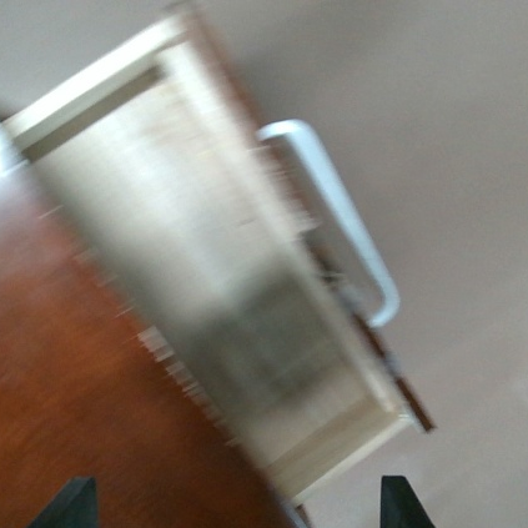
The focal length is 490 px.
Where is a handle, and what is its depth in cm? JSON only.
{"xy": [295, 131], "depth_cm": 33.9}
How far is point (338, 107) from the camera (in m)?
0.466
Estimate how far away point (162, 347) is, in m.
0.274
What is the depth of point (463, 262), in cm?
54.7
